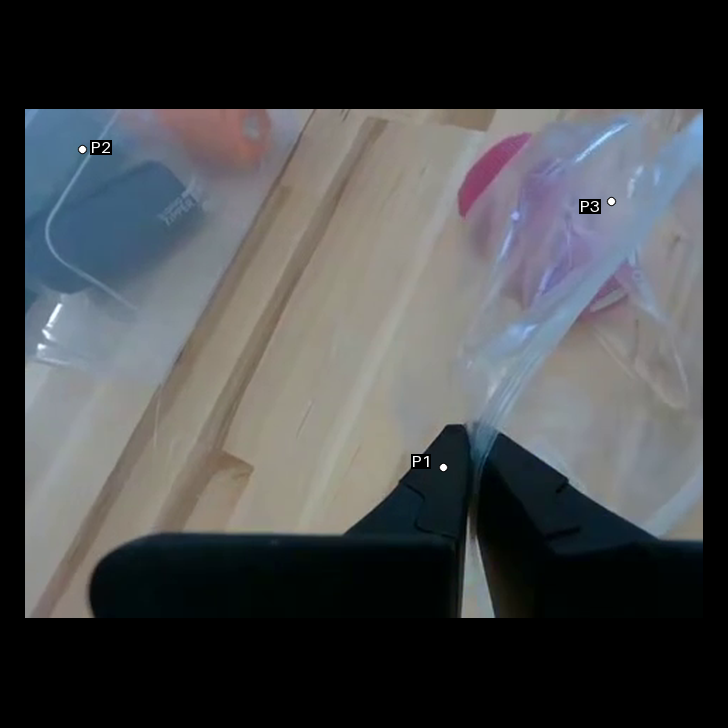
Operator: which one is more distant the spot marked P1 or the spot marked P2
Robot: the spot marked P2
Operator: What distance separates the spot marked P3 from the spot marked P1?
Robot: ~0.233 metres
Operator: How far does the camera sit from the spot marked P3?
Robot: ~0.243 metres
